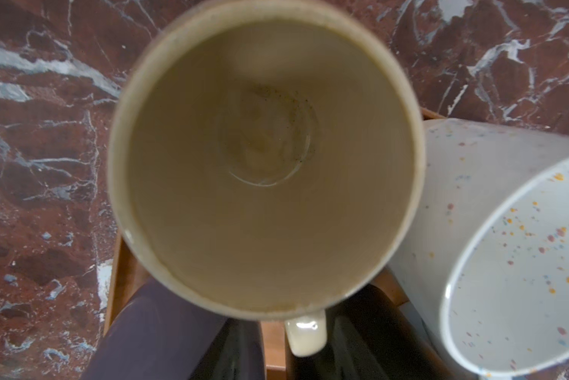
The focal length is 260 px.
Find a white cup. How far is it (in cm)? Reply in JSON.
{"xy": [520, 263], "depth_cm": 12.2}
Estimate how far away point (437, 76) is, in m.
0.161
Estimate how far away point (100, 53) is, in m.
0.131
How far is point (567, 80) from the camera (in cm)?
17.5
